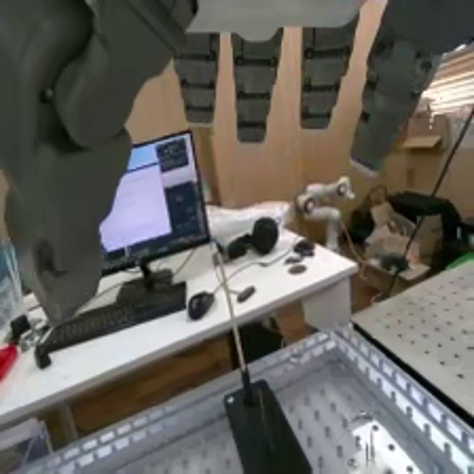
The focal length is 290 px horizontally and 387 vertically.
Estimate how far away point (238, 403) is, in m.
0.414
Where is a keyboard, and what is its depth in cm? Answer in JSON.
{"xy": [117, 316], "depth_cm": 89.7}
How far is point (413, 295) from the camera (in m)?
0.549
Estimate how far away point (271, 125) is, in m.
2.671
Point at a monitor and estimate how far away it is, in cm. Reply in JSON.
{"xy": [159, 210], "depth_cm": 104.3}
